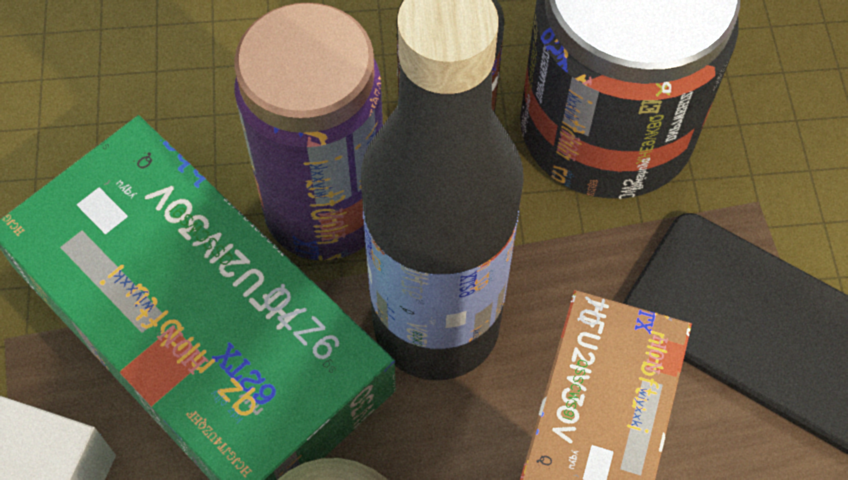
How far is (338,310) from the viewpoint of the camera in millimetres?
524

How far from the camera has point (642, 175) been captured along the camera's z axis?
1.877ft

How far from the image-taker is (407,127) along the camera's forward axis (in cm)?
39.7

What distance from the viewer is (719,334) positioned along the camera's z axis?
1.822ft

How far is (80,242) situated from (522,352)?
207mm

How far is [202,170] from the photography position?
60.3cm

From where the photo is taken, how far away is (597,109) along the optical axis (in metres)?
0.526

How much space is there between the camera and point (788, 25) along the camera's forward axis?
2.116 feet

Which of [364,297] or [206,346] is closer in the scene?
[206,346]

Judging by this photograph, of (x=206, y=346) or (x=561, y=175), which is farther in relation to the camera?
(x=561, y=175)

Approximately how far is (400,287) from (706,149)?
216 mm

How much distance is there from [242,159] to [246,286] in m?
0.099

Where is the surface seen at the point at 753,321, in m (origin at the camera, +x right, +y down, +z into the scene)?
(0.153, 0.038, 0.558)

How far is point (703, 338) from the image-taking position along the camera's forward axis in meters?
0.555

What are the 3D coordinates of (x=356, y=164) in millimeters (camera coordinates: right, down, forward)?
(-28, -32, 507)

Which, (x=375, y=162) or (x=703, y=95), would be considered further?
(x=703, y=95)

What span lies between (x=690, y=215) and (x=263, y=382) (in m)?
0.222
